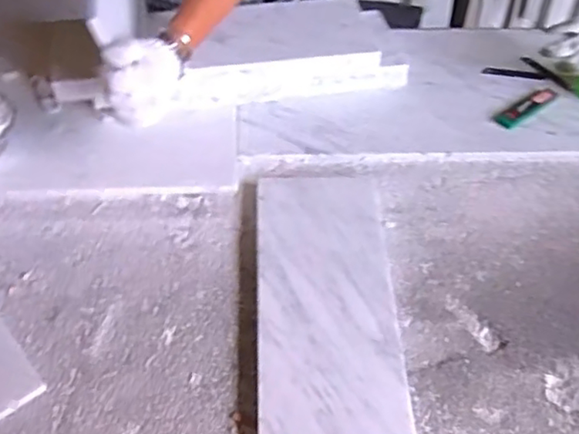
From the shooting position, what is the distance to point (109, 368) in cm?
65.0

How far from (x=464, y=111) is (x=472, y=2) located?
1.242 metres

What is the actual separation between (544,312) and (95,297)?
518 mm

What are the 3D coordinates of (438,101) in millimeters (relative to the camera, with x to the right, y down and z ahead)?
(223, -172, 955)

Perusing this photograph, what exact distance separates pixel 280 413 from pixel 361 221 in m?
0.284

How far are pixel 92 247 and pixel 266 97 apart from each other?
0.356m

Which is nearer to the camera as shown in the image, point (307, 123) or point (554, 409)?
point (554, 409)

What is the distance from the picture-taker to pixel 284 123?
0.926 meters

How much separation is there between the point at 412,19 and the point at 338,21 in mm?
448

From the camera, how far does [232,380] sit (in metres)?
0.640

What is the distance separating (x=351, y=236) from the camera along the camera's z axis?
0.763 m

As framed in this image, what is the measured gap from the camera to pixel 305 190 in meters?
0.820

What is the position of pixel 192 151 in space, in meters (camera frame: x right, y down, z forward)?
(-0.147, -0.097, 0.937)

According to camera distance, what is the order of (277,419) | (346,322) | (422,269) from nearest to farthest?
(277,419) < (346,322) < (422,269)

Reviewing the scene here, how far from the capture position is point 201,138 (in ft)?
3.074

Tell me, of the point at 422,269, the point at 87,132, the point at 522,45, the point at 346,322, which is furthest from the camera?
the point at 522,45

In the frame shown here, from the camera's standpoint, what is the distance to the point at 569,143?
91.2 centimetres

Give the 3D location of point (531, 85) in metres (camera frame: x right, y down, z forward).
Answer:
(0.373, -0.201, 0.985)

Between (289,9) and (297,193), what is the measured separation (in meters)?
0.343

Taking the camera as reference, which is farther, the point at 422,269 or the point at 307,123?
the point at 307,123

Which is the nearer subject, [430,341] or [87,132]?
[430,341]

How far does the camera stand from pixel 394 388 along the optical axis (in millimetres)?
617

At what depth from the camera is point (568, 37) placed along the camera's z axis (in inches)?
42.58
